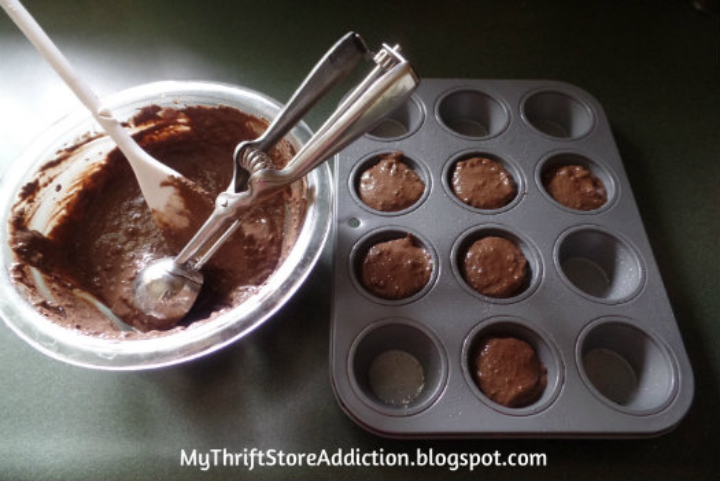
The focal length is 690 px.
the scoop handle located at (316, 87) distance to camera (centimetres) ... 33.8
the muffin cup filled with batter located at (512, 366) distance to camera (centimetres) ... 37.9
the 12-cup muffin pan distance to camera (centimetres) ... 39.4
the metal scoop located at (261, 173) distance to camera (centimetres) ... 33.1
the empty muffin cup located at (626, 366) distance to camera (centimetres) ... 40.3
